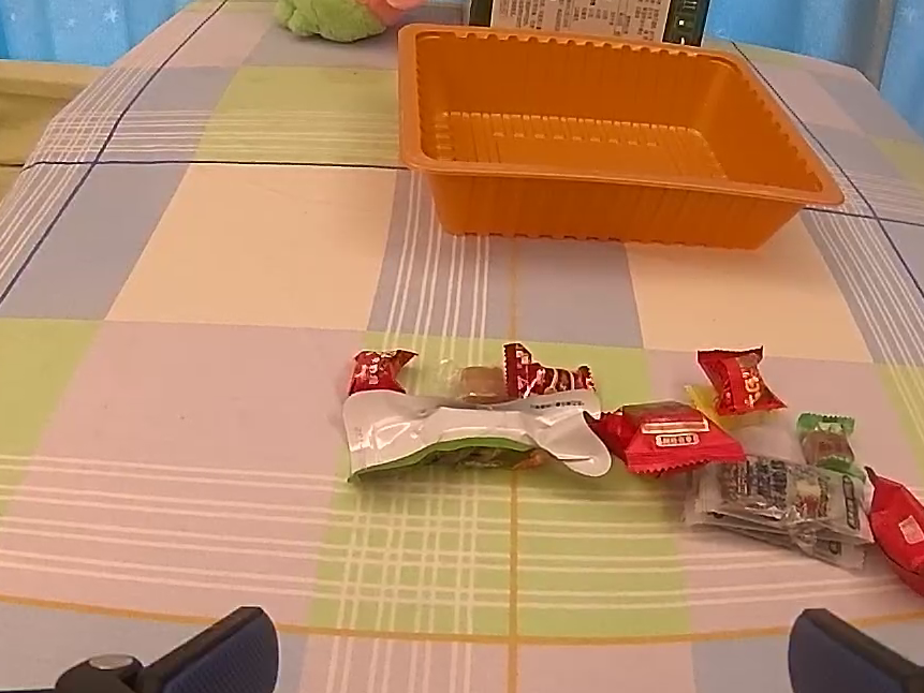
Q: If the red packet located at x=669, y=435 were nudged slightly to the right from the camera's view, would the red packet located at x=669, y=435 and the white-green pouch end up further apart or closer together?
(A) closer together (B) further apart
A: (B) further apart
Q: Suppose a coordinate system puts the red packet located at x=669, y=435 at a lower x than the white-green pouch. Toward which image side, right or left, does x increase?
(A) right (B) left
A: (B) left
